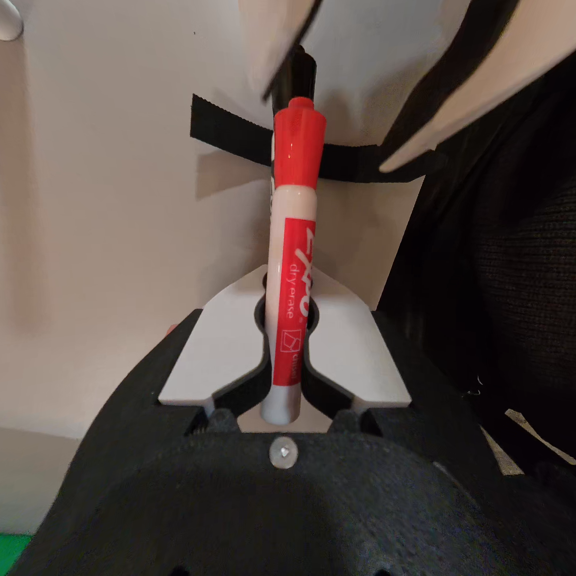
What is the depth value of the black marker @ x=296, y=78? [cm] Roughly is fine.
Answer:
About 9 cm.
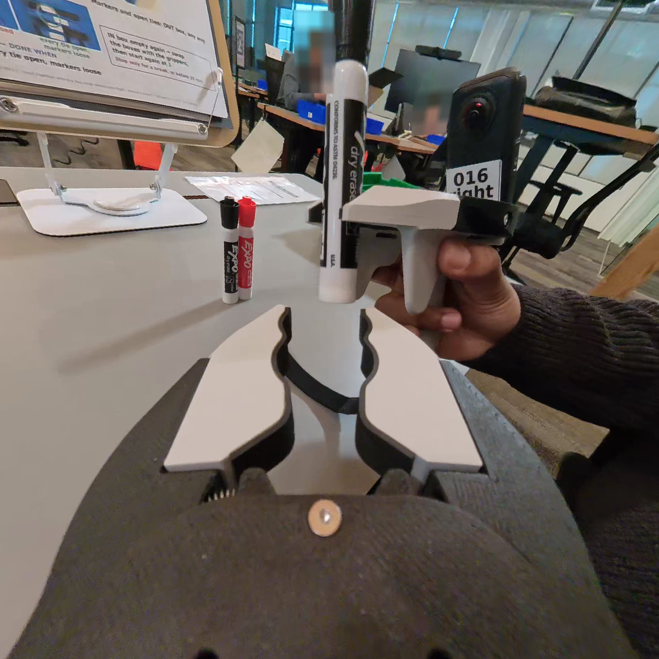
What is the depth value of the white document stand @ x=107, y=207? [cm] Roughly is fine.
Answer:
About 43 cm.
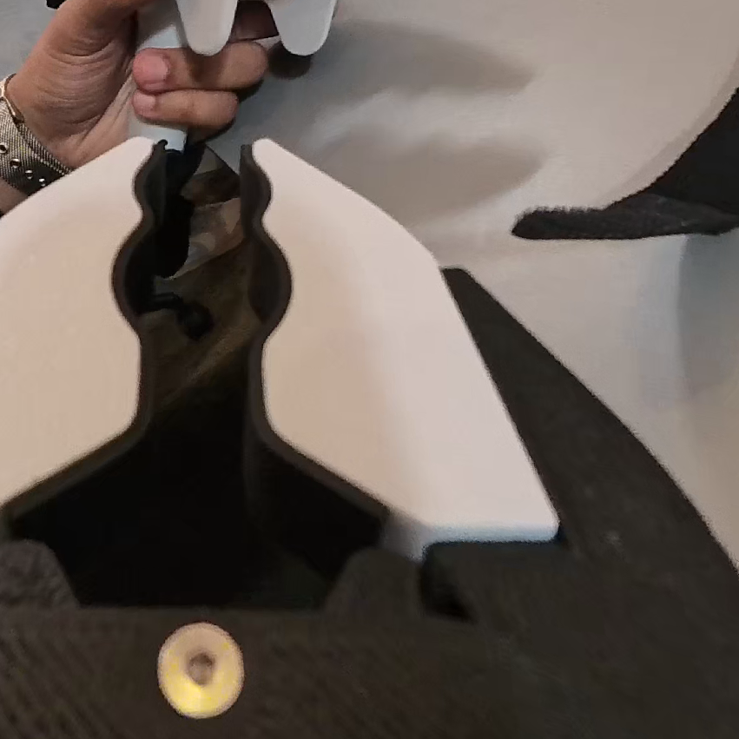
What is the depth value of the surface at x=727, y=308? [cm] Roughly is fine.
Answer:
About 16 cm.
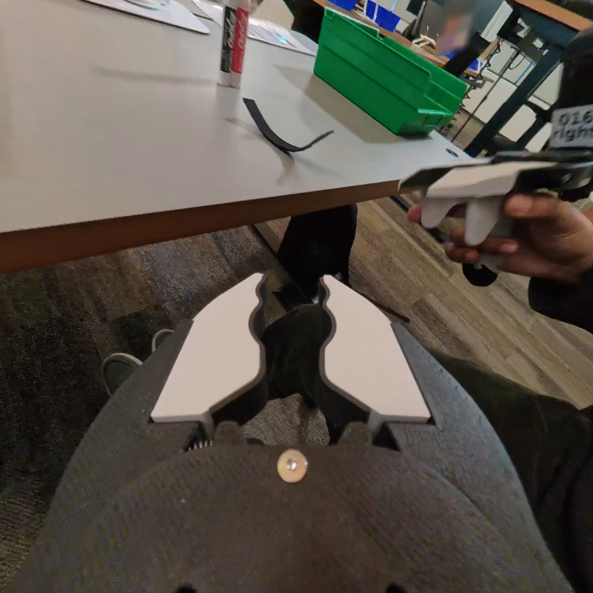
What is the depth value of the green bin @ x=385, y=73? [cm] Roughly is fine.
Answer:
About 48 cm.
